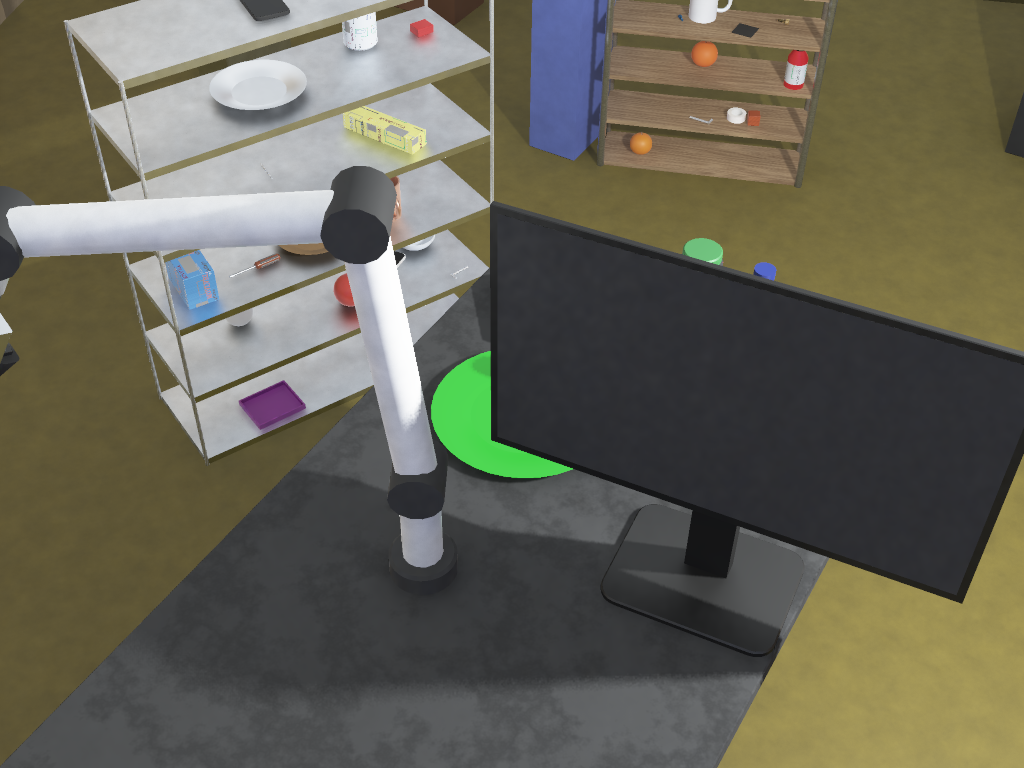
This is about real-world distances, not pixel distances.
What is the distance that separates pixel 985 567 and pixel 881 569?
135.6 centimetres

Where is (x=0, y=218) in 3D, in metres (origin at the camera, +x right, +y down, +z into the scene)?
(-0.493, -0.159, 1.246)

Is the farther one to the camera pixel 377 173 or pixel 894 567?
pixel 894 567

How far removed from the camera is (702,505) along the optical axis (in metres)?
1.504

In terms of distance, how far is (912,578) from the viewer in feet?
4.692

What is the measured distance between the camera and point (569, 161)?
12.208 ft

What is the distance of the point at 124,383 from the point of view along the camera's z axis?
3.040 metres

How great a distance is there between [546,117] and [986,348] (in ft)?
8.538

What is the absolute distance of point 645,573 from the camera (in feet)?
5.214

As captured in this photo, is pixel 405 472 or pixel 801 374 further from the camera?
pixel 405 472

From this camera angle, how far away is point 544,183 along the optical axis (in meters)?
3.641

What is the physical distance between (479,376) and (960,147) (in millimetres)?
2472

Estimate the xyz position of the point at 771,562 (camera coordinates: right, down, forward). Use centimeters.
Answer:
(32.2, 22.1, 160.3)

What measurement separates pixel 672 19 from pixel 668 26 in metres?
0.041

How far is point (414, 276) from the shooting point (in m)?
3.013

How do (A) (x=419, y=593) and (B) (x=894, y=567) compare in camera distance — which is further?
(A) (x=419, y=593)

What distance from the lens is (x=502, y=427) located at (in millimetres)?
1571

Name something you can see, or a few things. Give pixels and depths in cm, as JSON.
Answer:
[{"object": "monitor", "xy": [746, 423], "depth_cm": 139.0}]
